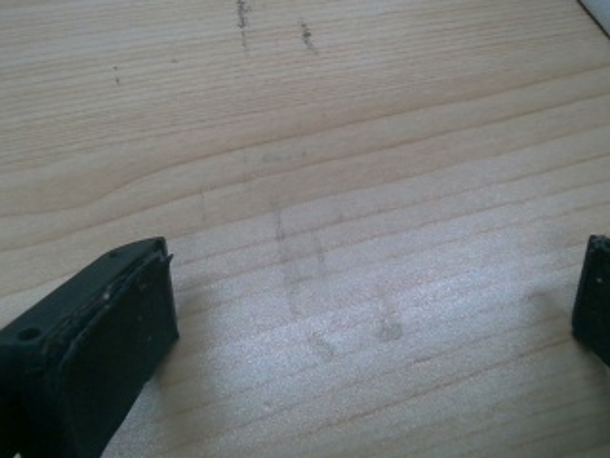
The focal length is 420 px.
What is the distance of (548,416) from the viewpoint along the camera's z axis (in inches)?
3.61

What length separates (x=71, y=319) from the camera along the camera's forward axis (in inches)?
2.41

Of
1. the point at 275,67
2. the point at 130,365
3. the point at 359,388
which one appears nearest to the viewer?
the point at 130,365

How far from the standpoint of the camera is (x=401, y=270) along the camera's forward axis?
108 millimetres

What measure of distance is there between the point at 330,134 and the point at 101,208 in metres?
0.070

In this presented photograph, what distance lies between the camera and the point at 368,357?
0.100 m

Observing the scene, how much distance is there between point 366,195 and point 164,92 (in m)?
0.076

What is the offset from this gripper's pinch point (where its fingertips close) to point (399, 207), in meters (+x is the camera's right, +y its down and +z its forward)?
(0.011, -0.014, 0.003)

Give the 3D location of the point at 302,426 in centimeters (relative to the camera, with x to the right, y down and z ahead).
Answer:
(-0.1, 4.5, 9.4)

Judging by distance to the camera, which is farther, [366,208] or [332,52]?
[332,52]

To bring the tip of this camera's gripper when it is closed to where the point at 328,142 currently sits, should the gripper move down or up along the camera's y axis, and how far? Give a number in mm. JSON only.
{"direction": "up", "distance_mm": 34}

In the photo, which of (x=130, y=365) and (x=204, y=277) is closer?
(x=130, y=365)

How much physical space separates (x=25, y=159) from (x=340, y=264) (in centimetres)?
10.1

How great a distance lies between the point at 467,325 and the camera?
0.101m

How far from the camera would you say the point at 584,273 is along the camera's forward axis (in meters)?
0.083

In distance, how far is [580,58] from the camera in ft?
0.450

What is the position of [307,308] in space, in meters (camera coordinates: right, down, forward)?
(0.001, 0.020, 0.105)

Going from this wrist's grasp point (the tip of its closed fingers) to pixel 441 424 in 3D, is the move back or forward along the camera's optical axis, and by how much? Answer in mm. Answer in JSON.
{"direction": "back", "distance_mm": 20}

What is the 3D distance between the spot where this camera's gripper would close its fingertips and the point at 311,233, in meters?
0.015

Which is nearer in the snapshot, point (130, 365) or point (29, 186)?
point (130, 365)

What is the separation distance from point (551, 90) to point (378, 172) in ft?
0.222

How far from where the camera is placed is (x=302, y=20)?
150 mm

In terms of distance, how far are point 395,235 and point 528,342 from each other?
0.042 m

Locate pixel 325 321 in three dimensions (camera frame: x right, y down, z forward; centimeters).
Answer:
(0.5, 2.3, 10.4)

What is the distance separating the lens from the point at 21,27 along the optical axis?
15.6 cm

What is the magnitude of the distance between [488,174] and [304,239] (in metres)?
0.058

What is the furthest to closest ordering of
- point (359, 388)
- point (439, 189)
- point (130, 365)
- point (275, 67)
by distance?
point (275, 67) > point (439, 189) > point (359, 388) > point (130, 365)
